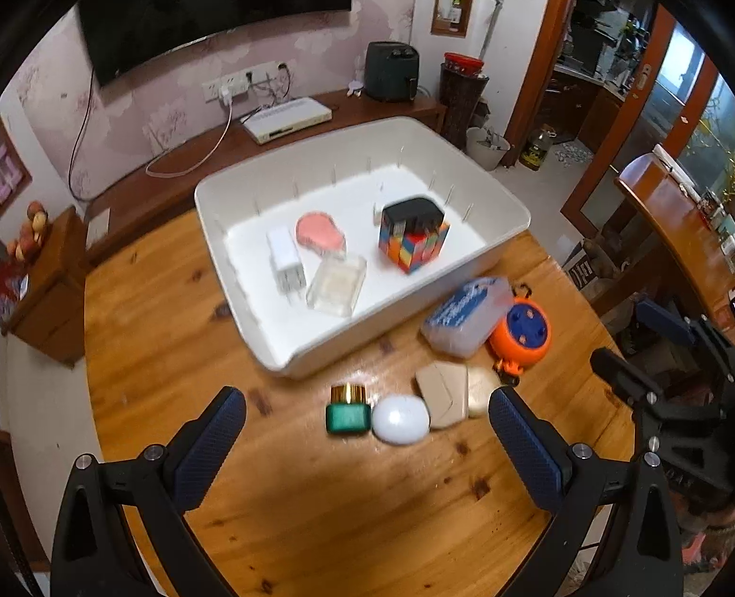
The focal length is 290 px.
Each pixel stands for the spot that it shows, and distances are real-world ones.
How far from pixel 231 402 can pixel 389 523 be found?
21.0 cm

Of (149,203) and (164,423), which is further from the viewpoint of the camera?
(149,203)

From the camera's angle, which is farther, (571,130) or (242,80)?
(571,130)

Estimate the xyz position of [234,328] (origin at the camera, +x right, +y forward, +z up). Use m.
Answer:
(-0.142, 0.287, -0.032)

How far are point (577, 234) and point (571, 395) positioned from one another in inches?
59.31

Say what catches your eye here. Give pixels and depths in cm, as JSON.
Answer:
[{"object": "white charger", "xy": [284, 259], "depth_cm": 27.7}, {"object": "pink case", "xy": [319, 228], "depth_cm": 33.6}, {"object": "colour cube", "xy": [413, 240], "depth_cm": 28.5}, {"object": "green jar", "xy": [347, 411], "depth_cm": 22.1}, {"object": "orange reel", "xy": [521, 335], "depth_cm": 26.6}, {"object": "white oval case", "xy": [400, 419], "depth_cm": 23.3}]

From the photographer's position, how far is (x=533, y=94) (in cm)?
107.7

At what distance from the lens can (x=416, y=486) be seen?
224 millimetres

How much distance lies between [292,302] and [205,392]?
13.3 centimetres

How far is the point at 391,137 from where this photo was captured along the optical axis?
38.0 centimetres

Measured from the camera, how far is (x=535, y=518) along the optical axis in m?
0.201

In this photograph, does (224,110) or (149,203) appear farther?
(224,110)

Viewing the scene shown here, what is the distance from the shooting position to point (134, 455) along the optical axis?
0.670 feet

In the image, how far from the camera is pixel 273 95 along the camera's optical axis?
41.59 inches

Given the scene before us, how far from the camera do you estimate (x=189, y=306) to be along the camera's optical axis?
0.968ft

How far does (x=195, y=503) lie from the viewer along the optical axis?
60 mm

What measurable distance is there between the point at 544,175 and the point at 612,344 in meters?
1.771

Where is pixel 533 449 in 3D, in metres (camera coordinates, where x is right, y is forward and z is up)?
(0.050, 0.069, -0.045)
